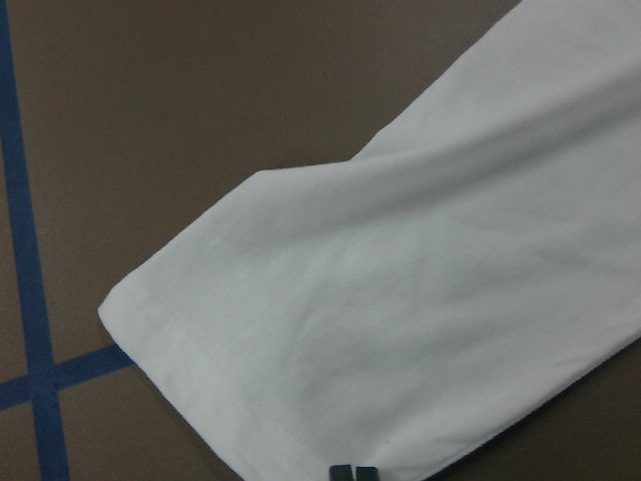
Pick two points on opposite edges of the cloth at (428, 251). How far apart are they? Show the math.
Actual span ≈ 12.1 cm
Endpoints: (363, 149), (530, 410)
Apparent span = sqrt((530 - 363)^2 + (410 - 149)^2) = 310 px
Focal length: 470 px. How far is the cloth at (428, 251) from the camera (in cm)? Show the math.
Depth = focal length * actual span / apparent span = 470 * 12.1 / 310 = 18.3 cm
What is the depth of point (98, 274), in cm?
19.0
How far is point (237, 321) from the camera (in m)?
0.180
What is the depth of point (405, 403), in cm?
16.9
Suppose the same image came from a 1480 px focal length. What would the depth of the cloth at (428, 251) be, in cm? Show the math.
Depth = focal length * actual span / apparent span = 1480 * 12.1 / 310 = 57.8 cm
